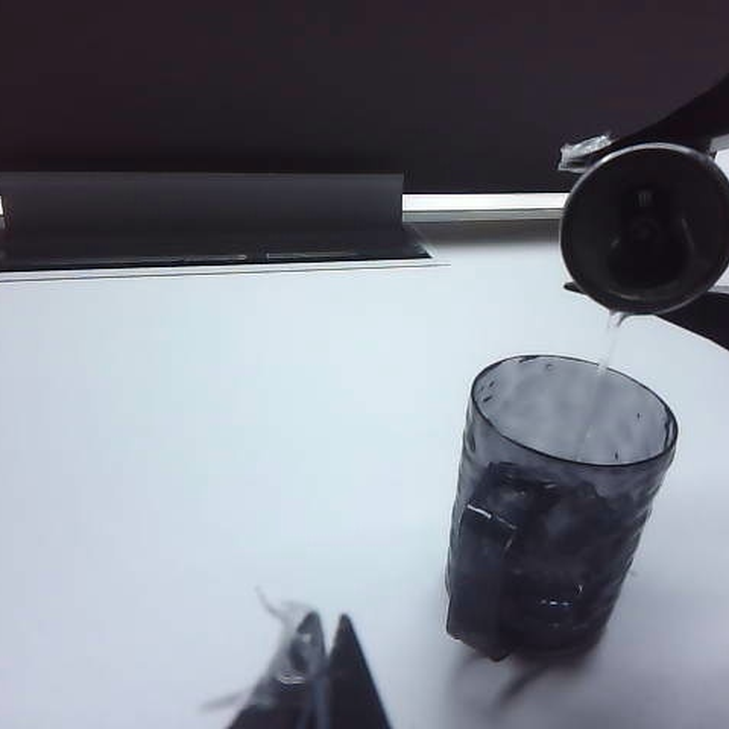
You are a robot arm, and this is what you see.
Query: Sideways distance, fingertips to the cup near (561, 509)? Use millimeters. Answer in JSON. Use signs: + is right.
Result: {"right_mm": 66}
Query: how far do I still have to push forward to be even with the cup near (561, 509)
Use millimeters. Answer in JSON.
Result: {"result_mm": 118}
